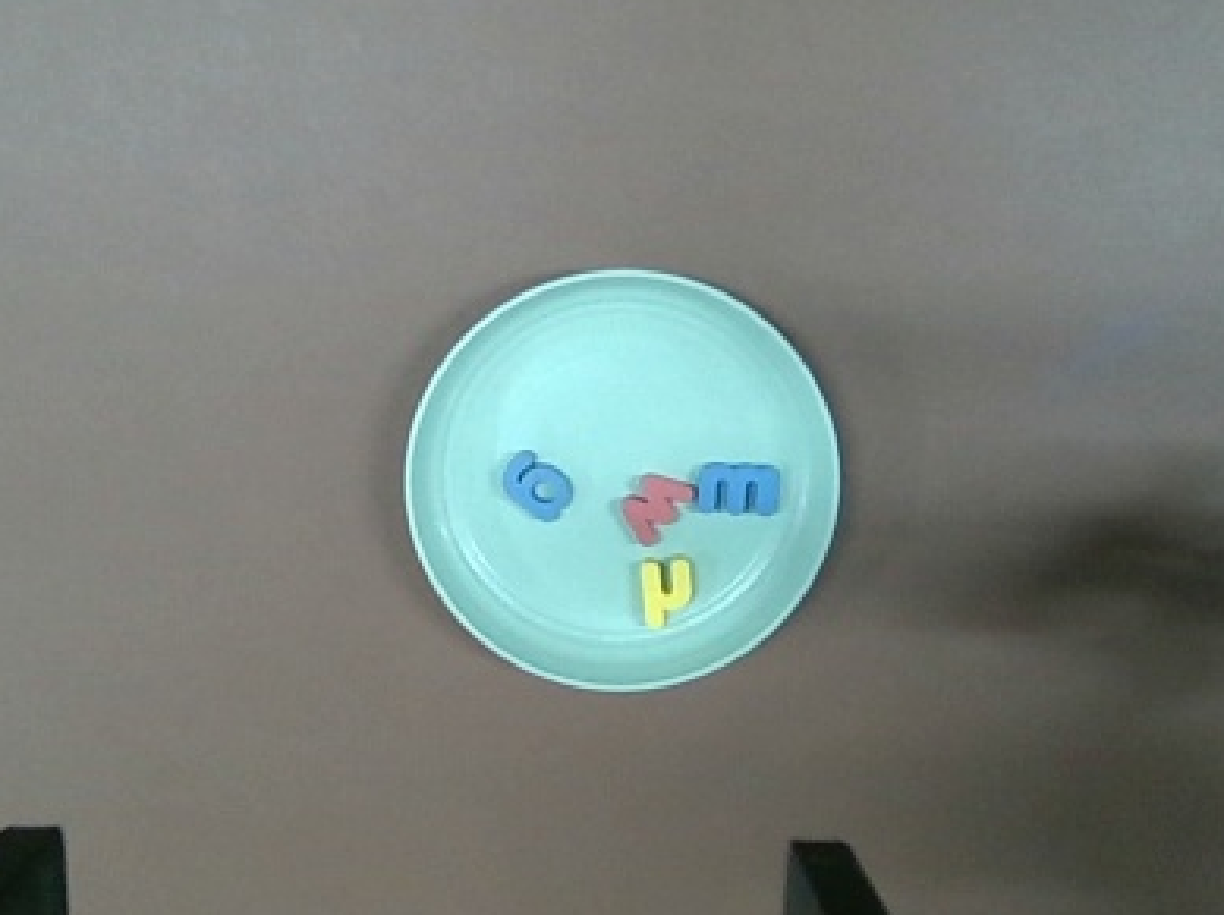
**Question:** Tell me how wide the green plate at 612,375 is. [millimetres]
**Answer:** 198 mm

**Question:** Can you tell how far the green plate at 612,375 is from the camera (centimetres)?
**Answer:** 57.3 cm

